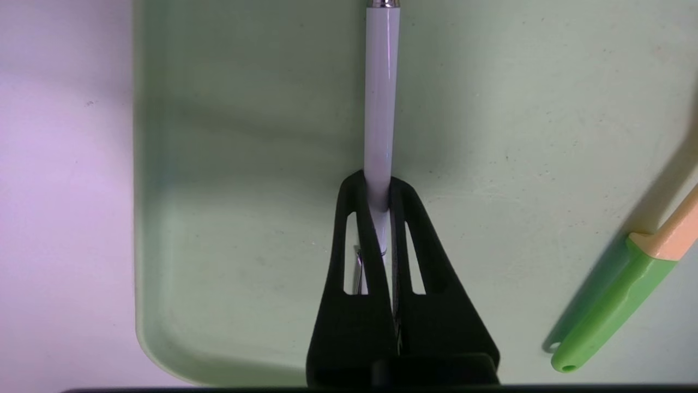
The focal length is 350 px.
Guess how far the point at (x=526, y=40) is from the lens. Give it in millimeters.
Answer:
102 mm or so.
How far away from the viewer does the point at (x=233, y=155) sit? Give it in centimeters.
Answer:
That's 11.7 cm.
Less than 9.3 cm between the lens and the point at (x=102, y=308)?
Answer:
no
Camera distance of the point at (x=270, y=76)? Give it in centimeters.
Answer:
The camera is 10.5 cm from the point at (x=270, y=76).
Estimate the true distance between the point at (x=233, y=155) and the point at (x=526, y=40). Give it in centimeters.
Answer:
Best guess: 9.7 cm.
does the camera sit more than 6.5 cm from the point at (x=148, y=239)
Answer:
yes
